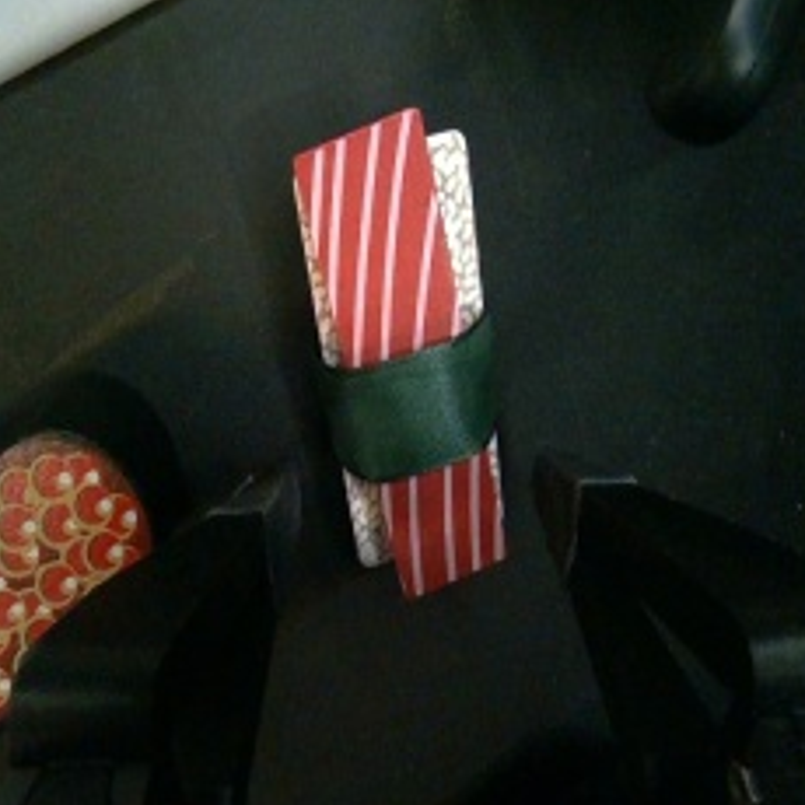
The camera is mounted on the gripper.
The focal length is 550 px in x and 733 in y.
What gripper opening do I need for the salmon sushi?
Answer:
About 36 millimetres, judging by the image.
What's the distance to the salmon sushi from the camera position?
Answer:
Looks like 109 millimetres.
